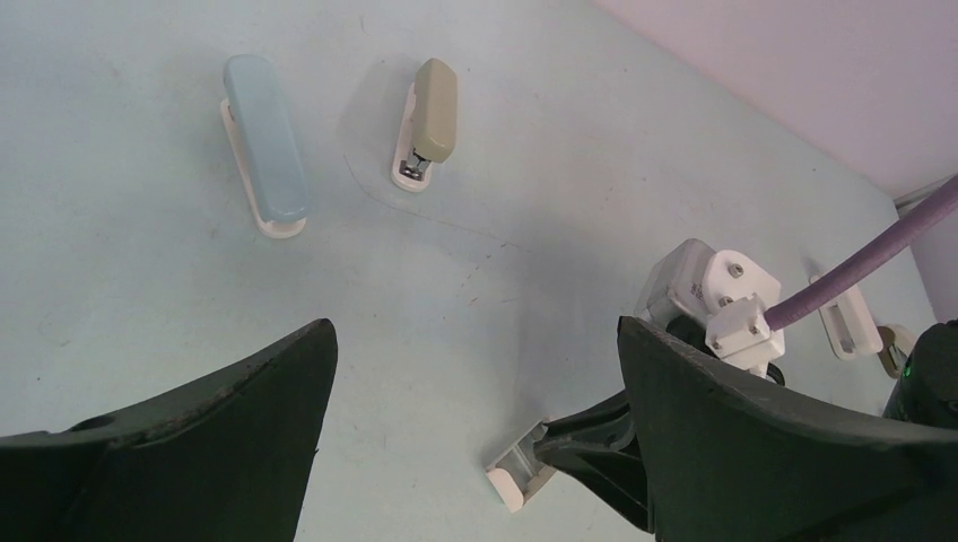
For alignment with the pale blue oblong plastic stapler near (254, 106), what lateral step should the arm take?
Left by 0.131 metres

how far forward along the approach axis is the pale blue oblong plastic stapler relative to the finger tips
0.175 metres

